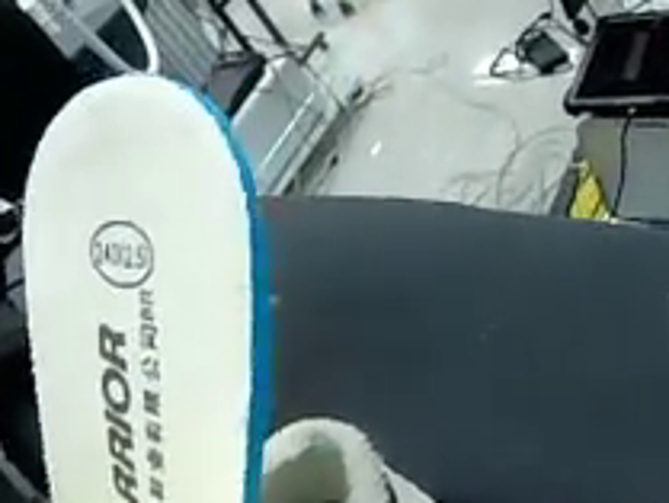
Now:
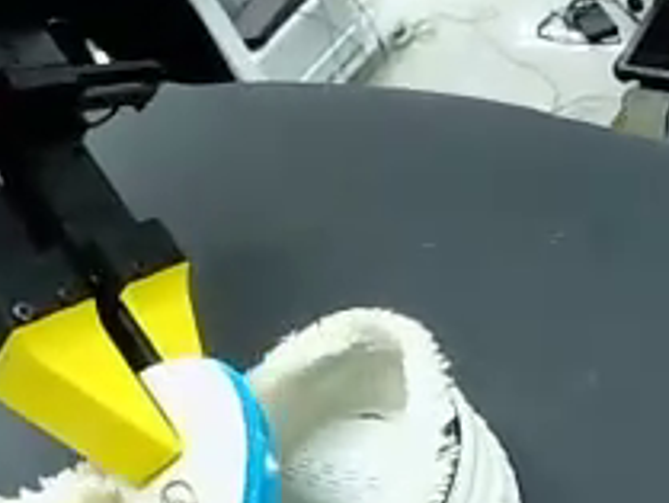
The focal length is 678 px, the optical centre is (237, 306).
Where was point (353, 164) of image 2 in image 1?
[312, 268]
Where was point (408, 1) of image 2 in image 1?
[361, 60]
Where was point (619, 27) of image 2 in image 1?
[568, 53]
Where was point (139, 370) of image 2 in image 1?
moved
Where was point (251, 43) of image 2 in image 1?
hidden
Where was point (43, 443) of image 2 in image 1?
out of view
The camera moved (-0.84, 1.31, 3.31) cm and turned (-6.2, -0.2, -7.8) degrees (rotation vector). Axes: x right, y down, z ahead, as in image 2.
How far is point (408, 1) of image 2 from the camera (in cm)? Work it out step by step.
In image 1: (361, 60)
Lens distortion: too large to triangulate
Depth ≈ 210.3 cm
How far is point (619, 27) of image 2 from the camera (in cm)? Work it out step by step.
In image 1: (568, 53)
Lens distortion: too large to triangulate
Depth ≈ 143.8 cm
